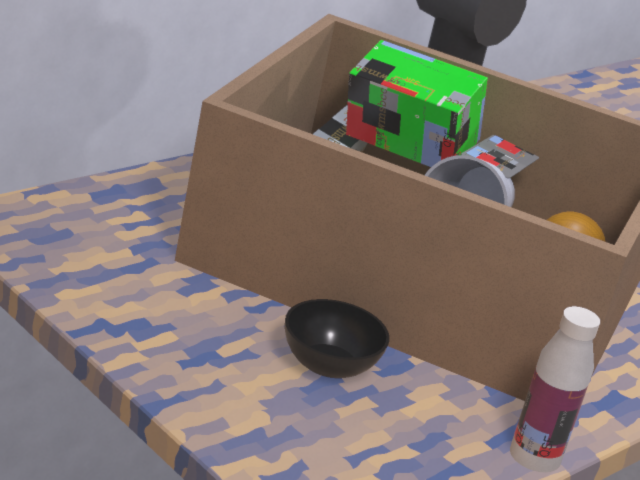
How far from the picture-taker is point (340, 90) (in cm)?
162.8

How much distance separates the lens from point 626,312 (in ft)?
5.018

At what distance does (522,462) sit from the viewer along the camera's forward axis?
1267mm

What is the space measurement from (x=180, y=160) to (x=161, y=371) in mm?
394

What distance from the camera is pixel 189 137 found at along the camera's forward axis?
189.5 centimetres

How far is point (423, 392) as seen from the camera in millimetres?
1334

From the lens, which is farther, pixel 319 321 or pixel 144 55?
pixel 144 55

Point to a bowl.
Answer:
(335,337)

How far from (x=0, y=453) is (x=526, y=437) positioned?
0.910 metres

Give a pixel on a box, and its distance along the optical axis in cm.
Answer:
(414, 104), 147.5 cm

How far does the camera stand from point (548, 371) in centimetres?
122.5

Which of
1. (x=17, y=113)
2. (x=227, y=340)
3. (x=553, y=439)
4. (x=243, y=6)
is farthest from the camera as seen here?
(x=243, y=6)

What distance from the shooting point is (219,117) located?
1.361 meters

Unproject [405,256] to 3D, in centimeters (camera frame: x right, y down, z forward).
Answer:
(7.6, 1.5, 134.3)

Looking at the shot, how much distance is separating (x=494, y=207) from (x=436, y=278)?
90mm

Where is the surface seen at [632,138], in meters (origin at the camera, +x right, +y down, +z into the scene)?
(0.314, -0.102, 1.521)

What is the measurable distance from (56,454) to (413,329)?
0.814 metres

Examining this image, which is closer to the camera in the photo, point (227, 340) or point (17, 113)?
point (227, 340)

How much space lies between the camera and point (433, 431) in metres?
1.286
